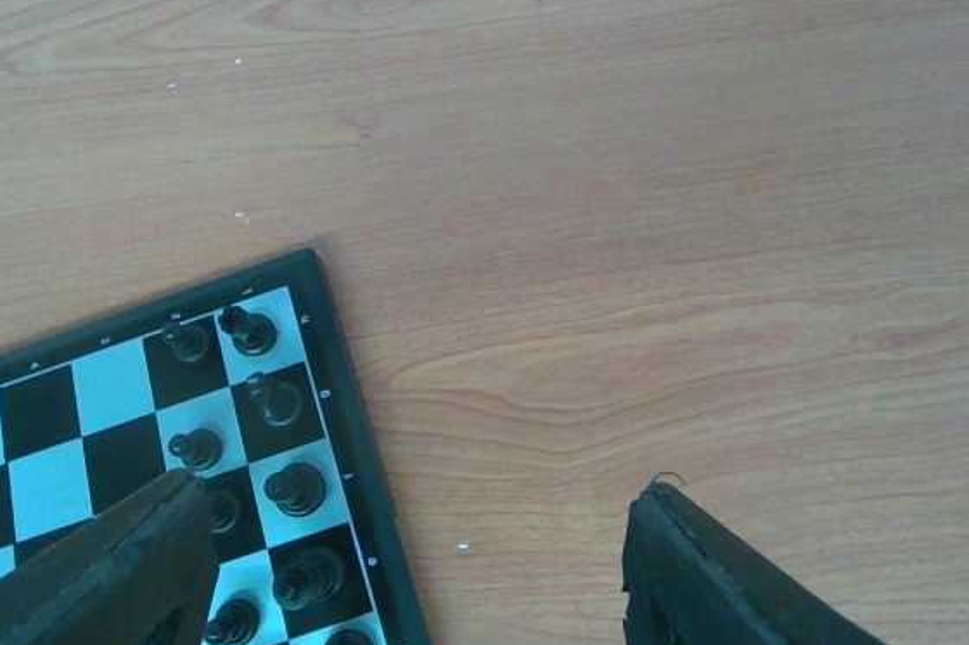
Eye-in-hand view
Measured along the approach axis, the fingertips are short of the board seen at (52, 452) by 13.7 centimetres.
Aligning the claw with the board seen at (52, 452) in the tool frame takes 14.8 centimetres left and 10.7 centimetres down.
